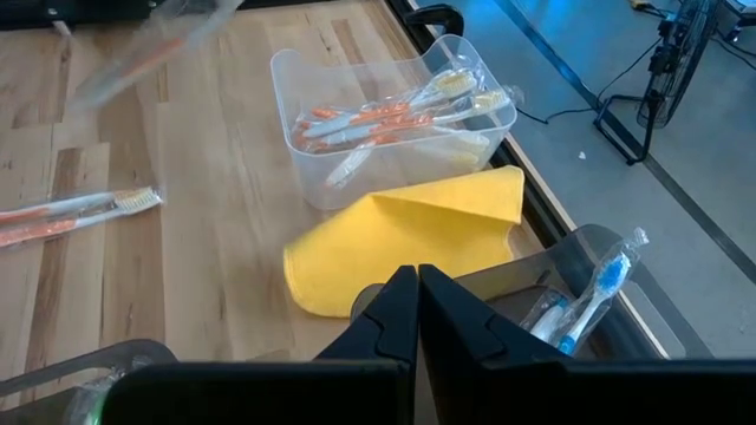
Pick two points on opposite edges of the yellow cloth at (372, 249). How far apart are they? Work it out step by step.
Physical size: about 20.2 cm
Endpoints: (287, 279), (521, 199)
Apparent size = sqrt((521 - 287)^2 + (279 - 199)^2) = 247 px
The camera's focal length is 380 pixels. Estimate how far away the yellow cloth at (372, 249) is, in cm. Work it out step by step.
Depth = focal length * physical size / apparent size = 380 * 20.2 / 247 = 31.1 cm
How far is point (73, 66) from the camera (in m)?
0.431
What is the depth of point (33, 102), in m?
0.395
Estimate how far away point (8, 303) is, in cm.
27.9
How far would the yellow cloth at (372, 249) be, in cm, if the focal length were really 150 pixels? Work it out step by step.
Depth = focal length * physical size / apparent size = 150 * 20.2 / 247 = 12.3 cm
